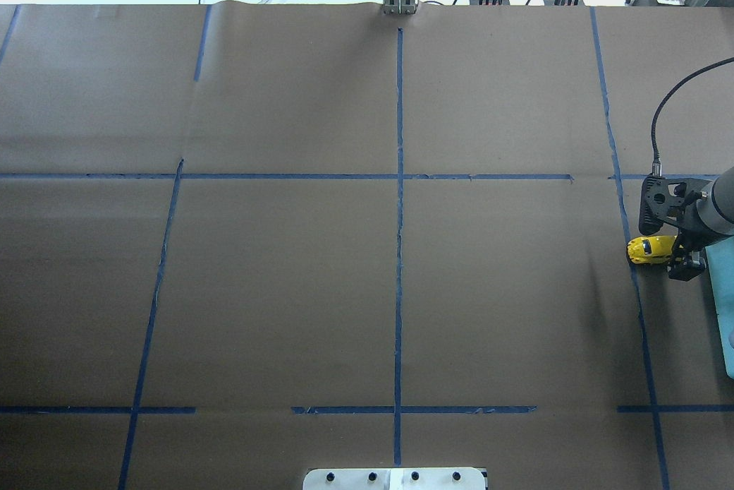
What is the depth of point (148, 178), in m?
0.894
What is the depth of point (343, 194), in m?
0.885
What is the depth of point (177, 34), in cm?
101.1
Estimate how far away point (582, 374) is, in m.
0.779
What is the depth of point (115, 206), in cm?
86.9
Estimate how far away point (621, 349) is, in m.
0.790
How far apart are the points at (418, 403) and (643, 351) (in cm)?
36.9
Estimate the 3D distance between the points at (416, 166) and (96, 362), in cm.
61.6
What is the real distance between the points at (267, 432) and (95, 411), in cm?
26.6
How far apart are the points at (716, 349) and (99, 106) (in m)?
1.176
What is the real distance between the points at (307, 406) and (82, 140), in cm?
65.3
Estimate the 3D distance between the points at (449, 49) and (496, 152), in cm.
24.9
